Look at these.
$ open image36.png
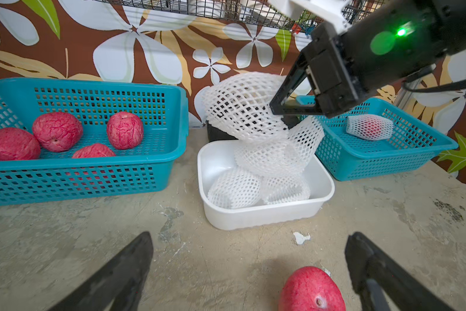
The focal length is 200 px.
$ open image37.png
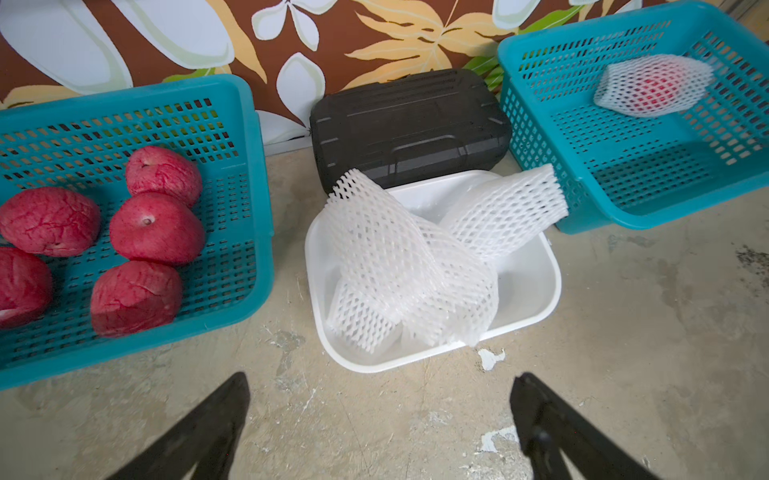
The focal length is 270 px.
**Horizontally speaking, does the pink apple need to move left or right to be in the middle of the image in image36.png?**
Left.

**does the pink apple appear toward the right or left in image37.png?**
Left.

